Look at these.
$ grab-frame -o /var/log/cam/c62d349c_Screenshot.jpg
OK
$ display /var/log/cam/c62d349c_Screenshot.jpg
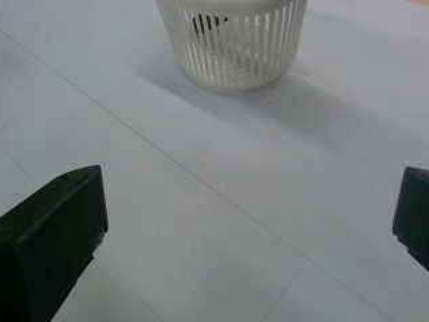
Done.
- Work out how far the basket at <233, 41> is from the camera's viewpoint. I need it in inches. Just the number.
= 8.9
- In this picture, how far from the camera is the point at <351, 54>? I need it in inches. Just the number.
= 11.2
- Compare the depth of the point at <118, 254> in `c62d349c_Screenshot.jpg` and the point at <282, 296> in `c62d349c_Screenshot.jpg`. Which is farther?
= point at <118, 254> in `c62d349c_Screenshot.jpg`
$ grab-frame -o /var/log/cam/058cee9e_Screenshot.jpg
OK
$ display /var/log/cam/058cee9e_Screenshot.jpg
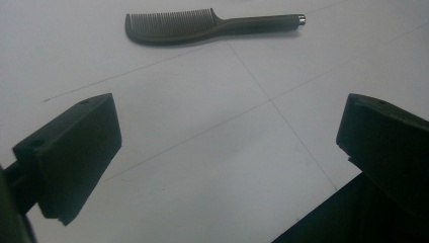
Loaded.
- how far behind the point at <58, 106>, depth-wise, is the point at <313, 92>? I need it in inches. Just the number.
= 2.1
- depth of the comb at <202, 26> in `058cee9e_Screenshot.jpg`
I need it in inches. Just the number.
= 10.2
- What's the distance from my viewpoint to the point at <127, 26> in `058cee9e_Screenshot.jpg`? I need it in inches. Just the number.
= 9.6
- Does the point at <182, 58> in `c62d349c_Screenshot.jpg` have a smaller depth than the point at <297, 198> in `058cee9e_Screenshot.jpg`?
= no
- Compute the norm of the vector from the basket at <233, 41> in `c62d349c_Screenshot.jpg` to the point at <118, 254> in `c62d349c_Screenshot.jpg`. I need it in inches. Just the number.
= 7.2
